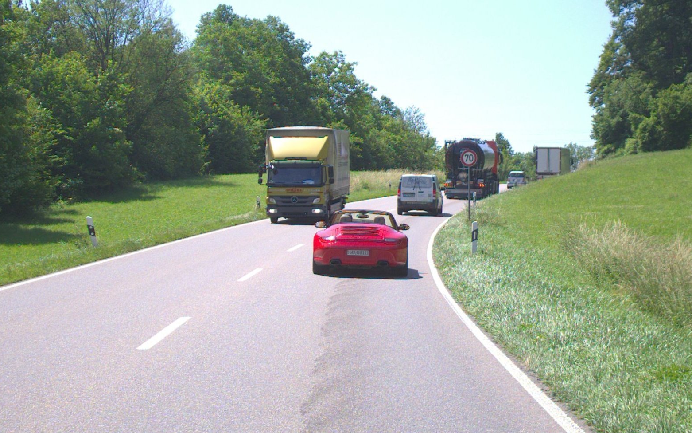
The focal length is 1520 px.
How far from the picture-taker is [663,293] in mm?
24252

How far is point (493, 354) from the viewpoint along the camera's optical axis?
15500 mm

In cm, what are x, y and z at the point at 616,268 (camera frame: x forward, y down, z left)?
(3021, 103, -539)

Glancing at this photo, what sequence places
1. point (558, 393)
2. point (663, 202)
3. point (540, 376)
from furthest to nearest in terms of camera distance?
1. point (663, 202)
2. point (540, 376)
3. point (558, 393)

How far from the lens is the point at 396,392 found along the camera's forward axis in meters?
12.2

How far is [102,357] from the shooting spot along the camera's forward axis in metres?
14.6

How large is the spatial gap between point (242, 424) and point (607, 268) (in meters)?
23.0

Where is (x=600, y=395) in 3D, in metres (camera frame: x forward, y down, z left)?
(11.29, 1.32, -1.89)

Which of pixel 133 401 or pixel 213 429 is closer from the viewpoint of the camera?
pixel 213 429

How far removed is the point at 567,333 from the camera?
51.3 ft

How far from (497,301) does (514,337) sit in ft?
14.7

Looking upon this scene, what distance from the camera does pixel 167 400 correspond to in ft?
38.0

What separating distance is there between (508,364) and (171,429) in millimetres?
5161

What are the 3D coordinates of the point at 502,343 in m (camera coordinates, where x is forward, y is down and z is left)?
(16.61, 1.38, -1.71)

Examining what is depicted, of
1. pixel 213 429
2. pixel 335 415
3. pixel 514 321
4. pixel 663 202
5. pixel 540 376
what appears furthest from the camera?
pixel 663 202

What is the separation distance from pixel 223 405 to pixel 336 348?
4457 mm

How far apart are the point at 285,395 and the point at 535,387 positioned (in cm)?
219

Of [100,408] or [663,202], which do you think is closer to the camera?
[100,408]

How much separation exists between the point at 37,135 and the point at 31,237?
6.20 metres

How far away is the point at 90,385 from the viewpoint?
491 inches

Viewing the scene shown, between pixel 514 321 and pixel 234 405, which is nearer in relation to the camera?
pixel 234 405

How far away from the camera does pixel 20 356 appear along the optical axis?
14.6m

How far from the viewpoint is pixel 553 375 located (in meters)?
13.3
